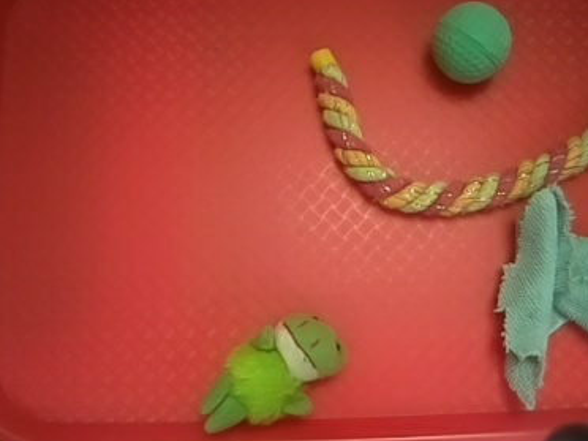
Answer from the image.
- Which half of the frame is the worse place to drop a tool that must not touch the green ball, left or right?
= right
- Going by the picture, should the tray seen at (65, 146) be shifted left or right to make it more off-centre?
= left
- Where, right or left, would the green ball be in a left-right mirrored copy of the picture?
= left
